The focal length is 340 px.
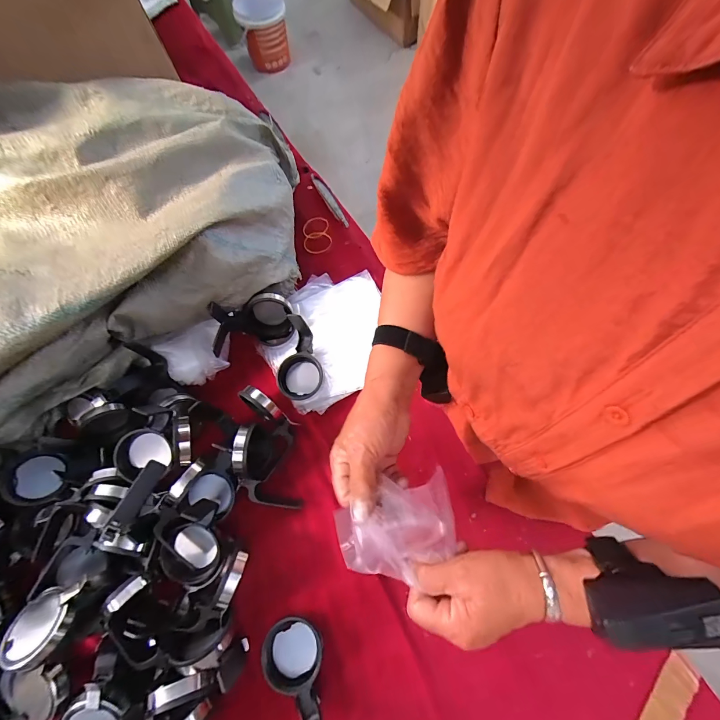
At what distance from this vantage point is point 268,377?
540mm

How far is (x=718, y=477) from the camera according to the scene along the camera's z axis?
16.2cm

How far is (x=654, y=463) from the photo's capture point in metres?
0.179

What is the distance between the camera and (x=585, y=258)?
16.8cm

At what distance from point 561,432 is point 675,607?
10.7 cm

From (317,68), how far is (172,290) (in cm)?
159.2

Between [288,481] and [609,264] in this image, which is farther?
[288,481]

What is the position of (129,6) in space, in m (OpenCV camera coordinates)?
(-0.408, -0.627, 0.594)

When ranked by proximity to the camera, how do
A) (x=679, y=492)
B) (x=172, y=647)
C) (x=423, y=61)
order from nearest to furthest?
(x=679, y=492) < (x=423, y=61) < (x=172, y=647)

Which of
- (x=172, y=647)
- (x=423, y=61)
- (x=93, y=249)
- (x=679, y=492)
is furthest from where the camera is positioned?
(x=93, y=249)

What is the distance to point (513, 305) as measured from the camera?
206 millimetres

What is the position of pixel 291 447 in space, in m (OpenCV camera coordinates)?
(-0.099, 0.126, 0.480)

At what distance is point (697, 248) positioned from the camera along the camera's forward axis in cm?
13.6

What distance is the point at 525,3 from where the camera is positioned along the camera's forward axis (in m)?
0.148

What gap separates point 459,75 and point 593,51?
0.084m

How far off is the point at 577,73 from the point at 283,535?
1.632ft

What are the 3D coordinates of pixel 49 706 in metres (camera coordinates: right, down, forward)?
(-0.340, 0.379, 0.367)

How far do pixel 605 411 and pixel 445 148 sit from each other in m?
0.197

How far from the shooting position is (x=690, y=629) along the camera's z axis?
0.186 meters

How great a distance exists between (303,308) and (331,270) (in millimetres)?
88

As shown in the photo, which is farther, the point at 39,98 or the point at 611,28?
the point at 39,98

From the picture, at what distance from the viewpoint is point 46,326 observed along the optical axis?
1.290 ft

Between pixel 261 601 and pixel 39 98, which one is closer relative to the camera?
pixel 261 601
